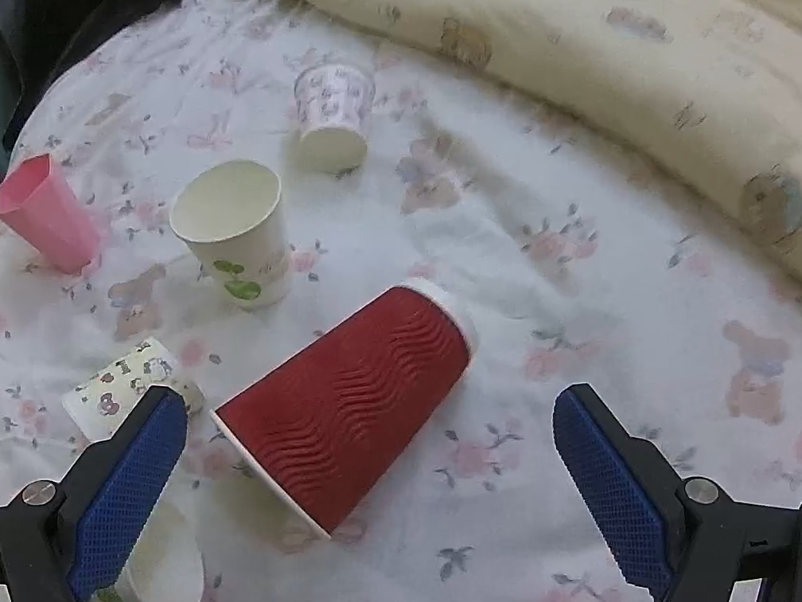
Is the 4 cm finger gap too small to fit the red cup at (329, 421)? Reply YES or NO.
YES
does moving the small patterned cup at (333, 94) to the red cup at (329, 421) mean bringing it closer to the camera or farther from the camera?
closer
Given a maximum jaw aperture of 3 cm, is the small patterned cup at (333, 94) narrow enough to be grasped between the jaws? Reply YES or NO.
NO
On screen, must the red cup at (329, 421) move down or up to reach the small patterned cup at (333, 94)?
up
